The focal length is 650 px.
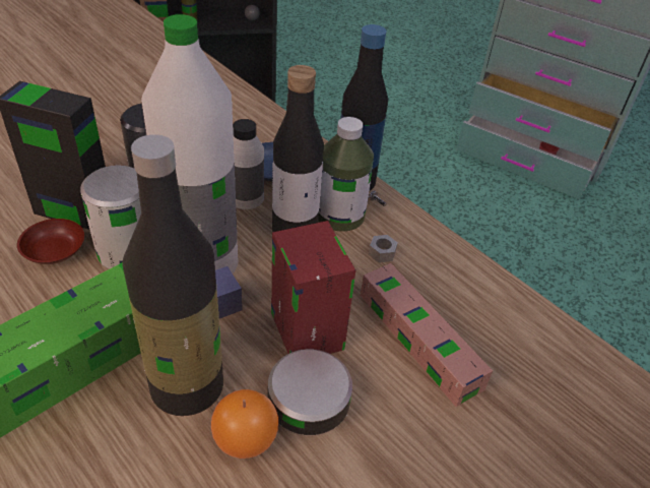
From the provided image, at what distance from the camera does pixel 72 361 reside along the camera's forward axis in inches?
24.77

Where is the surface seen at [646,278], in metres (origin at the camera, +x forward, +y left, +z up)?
(2.060, -1.025, -0.109)

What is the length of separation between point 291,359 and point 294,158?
230 mm

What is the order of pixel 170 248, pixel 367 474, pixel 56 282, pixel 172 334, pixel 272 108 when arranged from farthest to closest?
pixel 272 108 → pixel 56 282 → pixel 367 474 → pixel 172 334 → pixel 170 248

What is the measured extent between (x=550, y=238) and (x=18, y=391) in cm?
188.8

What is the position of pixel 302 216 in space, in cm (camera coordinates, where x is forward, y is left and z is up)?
(80.2, 2.8, 3.5)

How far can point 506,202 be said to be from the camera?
2.288 m

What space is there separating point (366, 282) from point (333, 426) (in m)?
0.182

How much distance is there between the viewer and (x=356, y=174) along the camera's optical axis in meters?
0.797

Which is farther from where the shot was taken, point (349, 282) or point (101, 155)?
point (101, 155)

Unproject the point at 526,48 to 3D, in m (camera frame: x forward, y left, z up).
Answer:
(2.232, -0.697, 0.676)

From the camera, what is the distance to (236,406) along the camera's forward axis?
594 millimetres

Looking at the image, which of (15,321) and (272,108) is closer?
(15,321)

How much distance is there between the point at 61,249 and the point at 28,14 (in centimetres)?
68.1

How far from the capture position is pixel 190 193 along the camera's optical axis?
0.672 m

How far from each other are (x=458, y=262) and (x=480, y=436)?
0.812 ft

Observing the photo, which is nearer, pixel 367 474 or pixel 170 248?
pixel 170 248

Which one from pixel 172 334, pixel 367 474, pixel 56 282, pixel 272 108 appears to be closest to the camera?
pixel 172 334

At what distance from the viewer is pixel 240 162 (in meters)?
0.824

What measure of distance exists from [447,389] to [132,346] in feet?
1.098

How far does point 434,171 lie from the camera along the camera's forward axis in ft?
7.854

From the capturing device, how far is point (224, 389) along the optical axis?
673 millimetres

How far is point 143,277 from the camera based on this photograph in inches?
20.35
